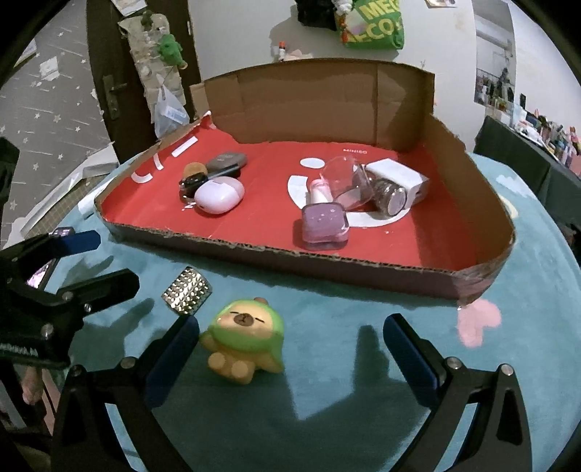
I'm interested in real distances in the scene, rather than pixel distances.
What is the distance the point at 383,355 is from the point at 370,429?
0.04 meters

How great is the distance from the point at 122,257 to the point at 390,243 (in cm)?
26.7

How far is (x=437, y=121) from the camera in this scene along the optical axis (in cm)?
18.3

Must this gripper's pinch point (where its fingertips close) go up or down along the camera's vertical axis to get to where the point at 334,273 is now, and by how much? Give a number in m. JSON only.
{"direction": "up", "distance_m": 0.024}

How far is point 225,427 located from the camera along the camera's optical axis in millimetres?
91

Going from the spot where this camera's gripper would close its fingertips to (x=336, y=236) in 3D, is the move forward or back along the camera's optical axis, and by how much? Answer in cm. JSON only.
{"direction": "forward", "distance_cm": 3.1}

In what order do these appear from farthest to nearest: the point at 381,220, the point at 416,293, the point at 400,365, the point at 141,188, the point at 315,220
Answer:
the point at 141,188 > the point at 381,220 > the point at 315,220 > the point at 416,293 > the point at 400,365

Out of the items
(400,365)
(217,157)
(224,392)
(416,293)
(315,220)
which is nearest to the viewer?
(400,365)

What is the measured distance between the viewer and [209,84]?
0.931 feet

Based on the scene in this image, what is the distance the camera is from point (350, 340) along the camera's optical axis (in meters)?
0.12

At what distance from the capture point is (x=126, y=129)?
2.571ft

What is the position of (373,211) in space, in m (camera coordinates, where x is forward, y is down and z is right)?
(0.196, -0.038, 0.077)

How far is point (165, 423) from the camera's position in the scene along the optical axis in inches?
3.50

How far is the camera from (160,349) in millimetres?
71

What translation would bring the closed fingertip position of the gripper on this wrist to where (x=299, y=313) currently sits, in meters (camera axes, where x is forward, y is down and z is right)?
(0.010, 0.003, 0.004)

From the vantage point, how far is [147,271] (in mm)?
176

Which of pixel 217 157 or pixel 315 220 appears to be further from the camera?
pixel 217 157

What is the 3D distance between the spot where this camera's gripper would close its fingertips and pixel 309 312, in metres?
0.01

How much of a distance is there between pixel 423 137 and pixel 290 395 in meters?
0.34

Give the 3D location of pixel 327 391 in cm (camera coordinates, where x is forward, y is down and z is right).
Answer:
(10.3, 7.6, 2.0)

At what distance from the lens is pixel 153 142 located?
3.241 feet

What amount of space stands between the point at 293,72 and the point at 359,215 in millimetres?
242

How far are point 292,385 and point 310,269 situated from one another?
2.77 inches

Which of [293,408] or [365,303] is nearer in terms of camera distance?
[293,408]

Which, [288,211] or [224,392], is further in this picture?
[288,211]

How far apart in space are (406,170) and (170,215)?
26.6 cm

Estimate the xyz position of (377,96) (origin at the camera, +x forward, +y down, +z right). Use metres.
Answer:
(0.241, -0.219, 0.122)
